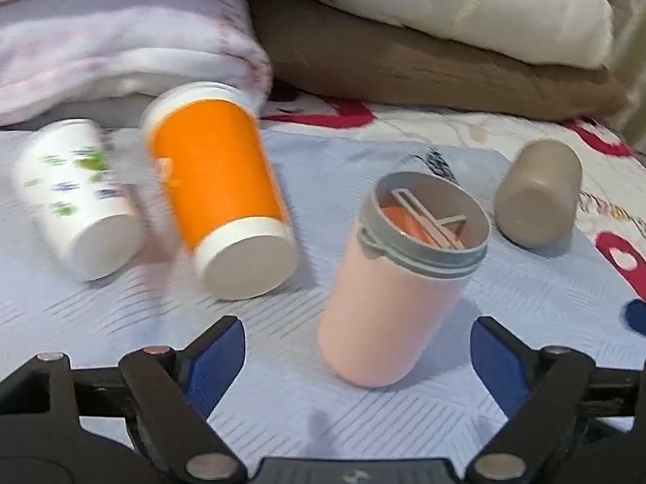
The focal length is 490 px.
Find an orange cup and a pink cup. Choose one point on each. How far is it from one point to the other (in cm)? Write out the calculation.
Orange cup: pixel (199, 130), depth ≈ 30.2 cm
Pink cup: pixel (399, 283), depth ≈ 21.0 cm
Gap in the image plane ≈ 14.5 cm
Depth gap = 30.2 − 21.0 = 9.2 cm
Total distance = √(gap in the image plane² + depth gap²) = √(14.5² + 9.2²) = 17.2 cm
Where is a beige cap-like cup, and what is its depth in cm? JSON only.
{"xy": [538, 195], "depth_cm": 39.2}
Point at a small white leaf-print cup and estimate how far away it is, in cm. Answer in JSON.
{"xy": [71, 192], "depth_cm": 24.1}
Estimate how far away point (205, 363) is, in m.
0.107
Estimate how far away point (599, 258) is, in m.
0.452
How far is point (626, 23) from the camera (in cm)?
108.2
